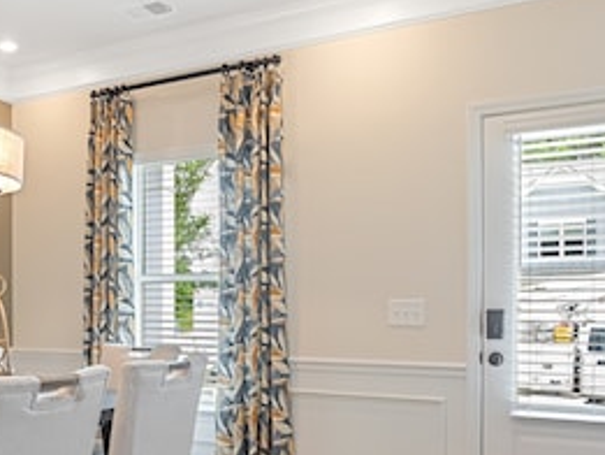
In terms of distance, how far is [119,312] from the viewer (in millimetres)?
4369

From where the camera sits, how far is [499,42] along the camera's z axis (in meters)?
3.73

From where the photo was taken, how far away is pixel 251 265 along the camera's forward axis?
3.97 meters

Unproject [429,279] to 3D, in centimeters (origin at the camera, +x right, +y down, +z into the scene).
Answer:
(62, 27, 370)

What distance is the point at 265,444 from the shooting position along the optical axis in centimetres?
382

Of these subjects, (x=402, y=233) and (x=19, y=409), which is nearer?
(x=19, y=409)

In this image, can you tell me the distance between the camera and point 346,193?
3.94 meters

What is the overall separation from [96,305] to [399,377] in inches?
75.7

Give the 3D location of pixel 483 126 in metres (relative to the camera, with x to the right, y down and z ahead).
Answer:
(0.85, -0.46, 3.71)

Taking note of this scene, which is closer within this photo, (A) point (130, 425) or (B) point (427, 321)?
(A) point (130, 425)

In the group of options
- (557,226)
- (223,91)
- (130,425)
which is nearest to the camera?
(130,425)

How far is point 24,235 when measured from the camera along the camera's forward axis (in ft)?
16.0

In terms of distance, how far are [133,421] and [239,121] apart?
7.11 feet

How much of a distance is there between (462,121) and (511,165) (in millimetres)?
321

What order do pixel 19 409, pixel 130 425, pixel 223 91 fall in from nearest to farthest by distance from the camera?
pixel 19 409 → pixel 130 425 → pixel 223 91

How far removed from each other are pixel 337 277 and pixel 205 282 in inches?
35.5

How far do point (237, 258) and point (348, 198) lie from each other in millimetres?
684

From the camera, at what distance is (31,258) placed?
15.8 ft

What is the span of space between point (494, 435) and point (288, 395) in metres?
1.07

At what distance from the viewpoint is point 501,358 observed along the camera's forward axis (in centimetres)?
354

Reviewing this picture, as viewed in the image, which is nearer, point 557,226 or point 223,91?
point 557,226

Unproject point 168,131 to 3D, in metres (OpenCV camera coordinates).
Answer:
(-0.83, -0.57, 4.48)

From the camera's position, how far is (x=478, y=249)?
362 centimetres
